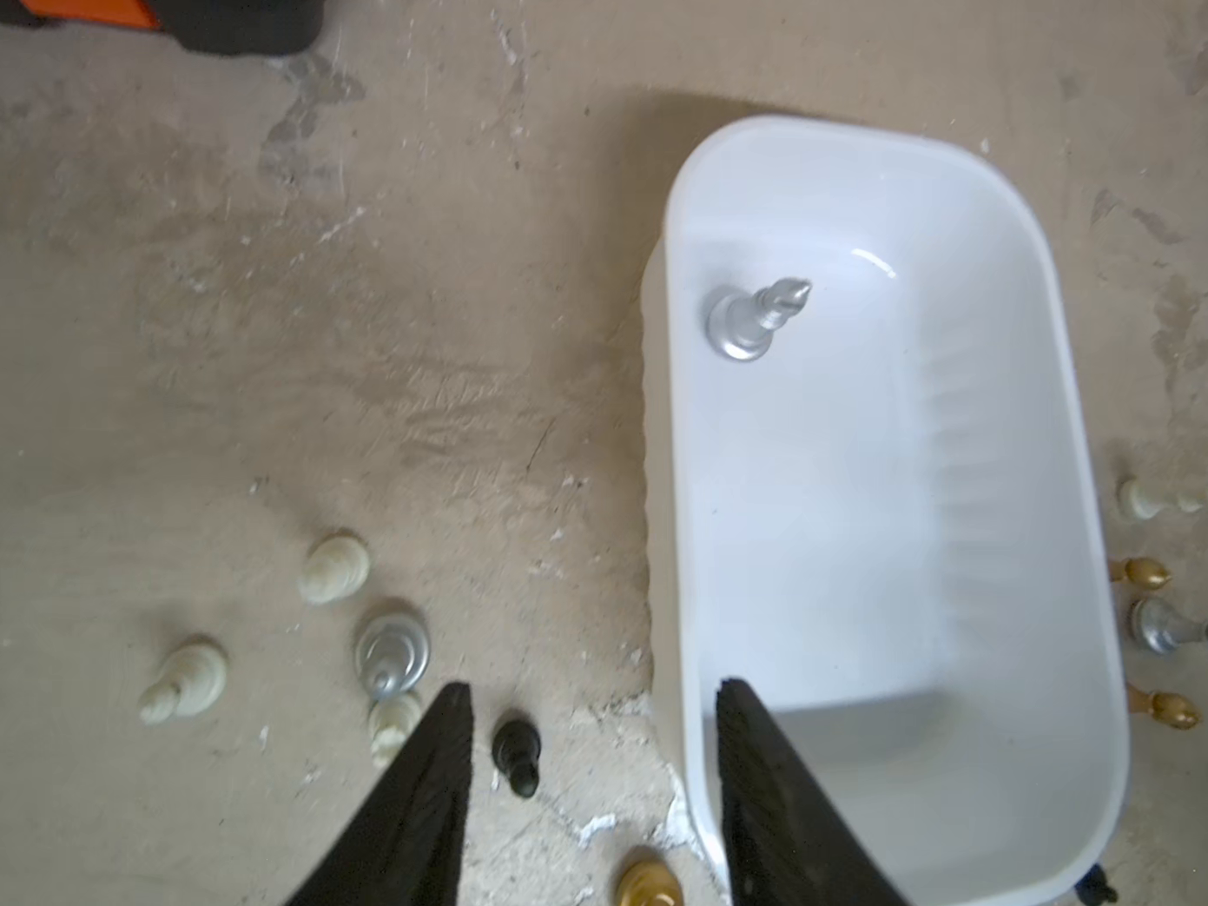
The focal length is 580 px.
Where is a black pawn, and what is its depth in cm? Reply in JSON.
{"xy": [518, 747], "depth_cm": 20.3}
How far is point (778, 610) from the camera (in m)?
0.24
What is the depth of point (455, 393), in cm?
23.1
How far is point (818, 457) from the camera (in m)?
0.26
